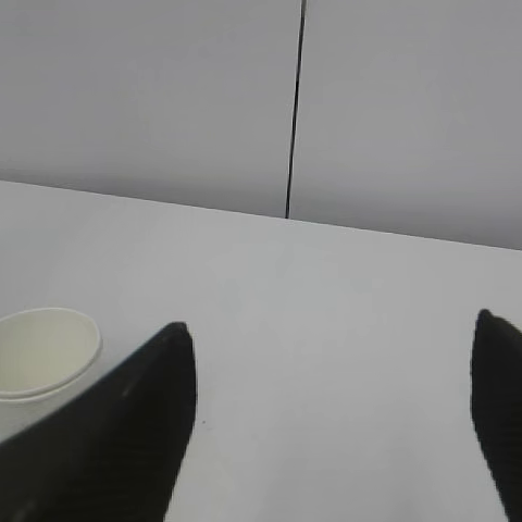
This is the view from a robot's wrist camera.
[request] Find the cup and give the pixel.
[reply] 38,352
